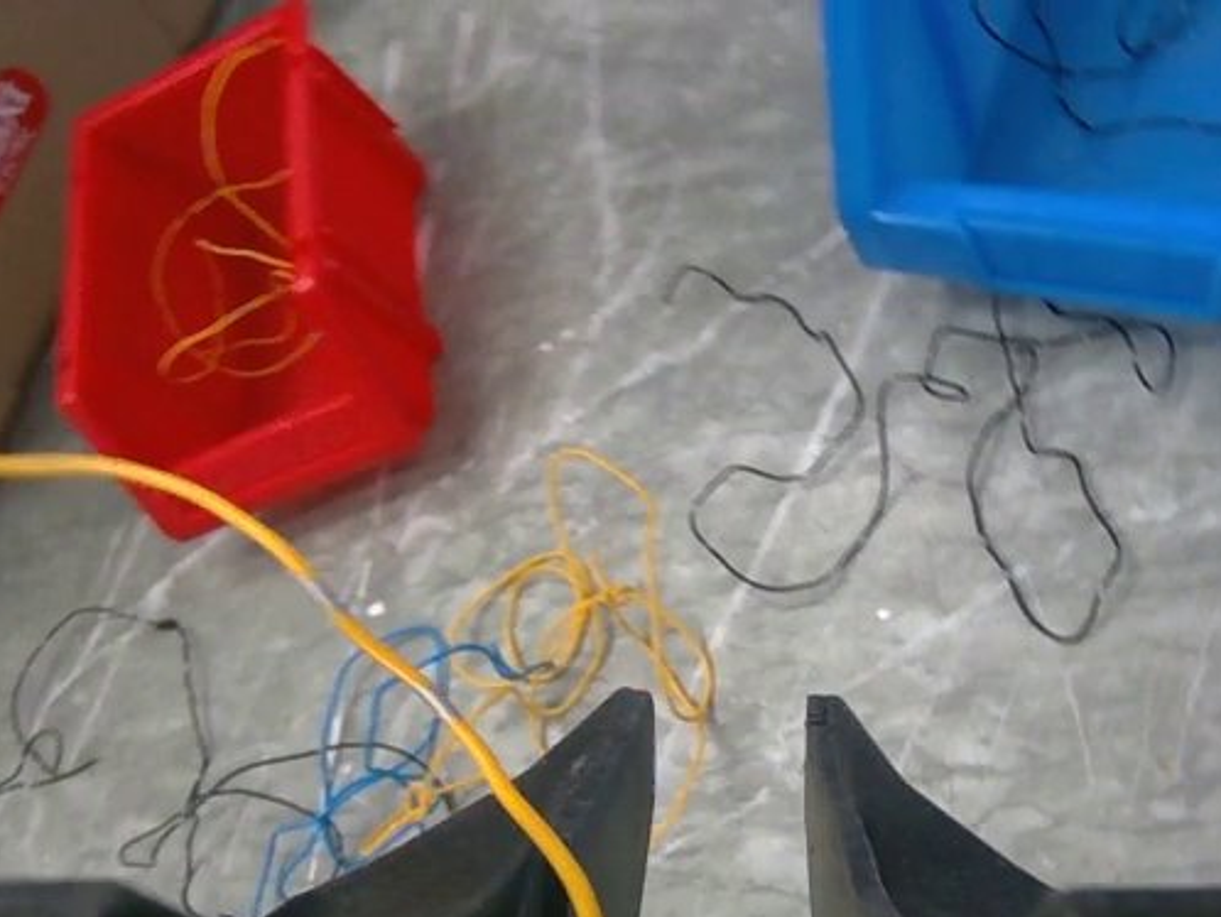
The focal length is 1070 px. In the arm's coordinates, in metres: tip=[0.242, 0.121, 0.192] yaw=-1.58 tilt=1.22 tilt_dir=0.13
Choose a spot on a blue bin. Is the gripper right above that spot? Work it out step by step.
Blue bin: pixel (1178, 246)
Going straight down, the gripper lands at: (978, 835)
Gap right in the image ~ 0.074 m
Gap up in the image ~ 0.146 m
Image right, in the arm's axes = (cos(yaw), sin(yaw)) = (cos(-1.58), sin(-1.58)) = (-0.009, -1.000)
Image up, in the arm's axes = (-sin(yaw), cos(yaw)) = (1.000, -0.009)
Move = gap right * image right + gap up * image up = 0.074 * (-0.009, -1.000) + 0.146 * (1.000, -0.009) = (0.145, -0.075) m
Target = tip + move = (0.242, 0.121) + (0.145, -0.075) = (0.387, 0.046) m
Length of the move = sqrt(0.145**2 + (-0.075)**2) = 0.163 m
Lined up (within 0.02 m)? 0.163 >= 0.02, so no
